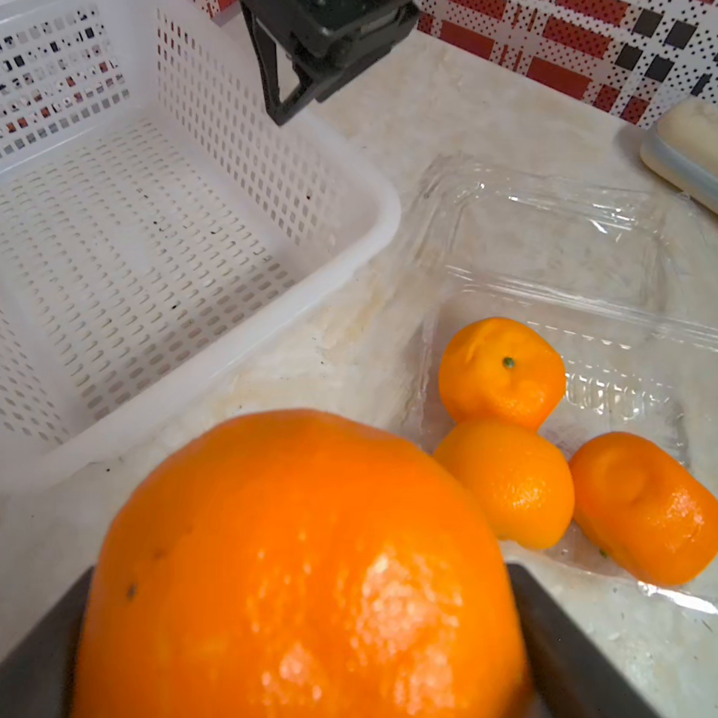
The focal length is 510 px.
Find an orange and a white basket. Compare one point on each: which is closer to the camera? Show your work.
Orange: at (302, 624), depth: about 6.3 cm
White basket: at (96, 226), depth: about 42.1 cm
Depths: 6.3 < 42.1
Closer to the camera: orange
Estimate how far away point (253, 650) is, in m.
0.062
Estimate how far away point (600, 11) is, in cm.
50.0
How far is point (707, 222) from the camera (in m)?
0.437
